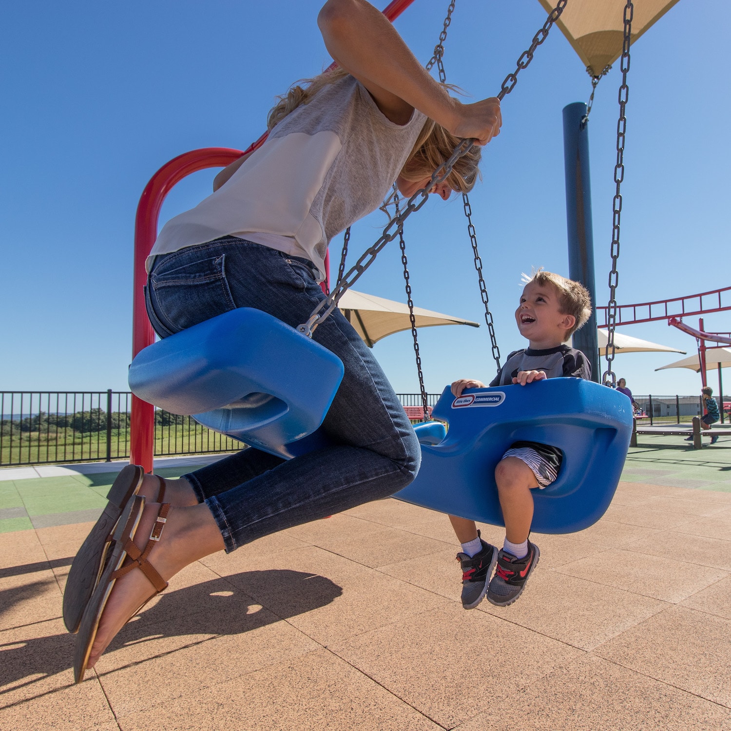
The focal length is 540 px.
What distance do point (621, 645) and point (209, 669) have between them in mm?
1526

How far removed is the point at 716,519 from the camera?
14.2ft

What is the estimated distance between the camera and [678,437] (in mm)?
13789

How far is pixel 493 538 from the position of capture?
380cm

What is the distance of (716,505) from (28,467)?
30.0 ft

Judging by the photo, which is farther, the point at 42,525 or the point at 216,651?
the point at 42,525

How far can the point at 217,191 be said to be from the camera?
43.8 inches

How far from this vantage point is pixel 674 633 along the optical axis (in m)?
2.18

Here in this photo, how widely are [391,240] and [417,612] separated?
1806mm

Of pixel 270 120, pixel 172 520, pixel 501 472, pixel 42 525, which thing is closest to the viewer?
pixel 172 520

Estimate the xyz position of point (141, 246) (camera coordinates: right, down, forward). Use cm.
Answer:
(-149, -79, 361)

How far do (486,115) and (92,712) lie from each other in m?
2.04

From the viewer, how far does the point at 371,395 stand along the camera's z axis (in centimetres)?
109

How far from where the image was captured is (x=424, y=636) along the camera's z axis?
7.07 feet

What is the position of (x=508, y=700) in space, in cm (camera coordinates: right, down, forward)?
(44, 103, 168)

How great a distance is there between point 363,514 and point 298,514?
376 centimetres

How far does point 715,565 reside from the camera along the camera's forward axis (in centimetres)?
309

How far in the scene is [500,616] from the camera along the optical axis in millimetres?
2377

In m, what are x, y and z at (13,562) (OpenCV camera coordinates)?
(-2.12, 1.19, 3.27)

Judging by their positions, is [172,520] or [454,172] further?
[454,172]

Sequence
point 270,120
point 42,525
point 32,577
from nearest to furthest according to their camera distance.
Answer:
point 270,120, point 32,577, point 42,525

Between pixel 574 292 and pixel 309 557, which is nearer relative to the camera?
pixel 574 292

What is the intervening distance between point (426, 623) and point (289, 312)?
69.0 inches
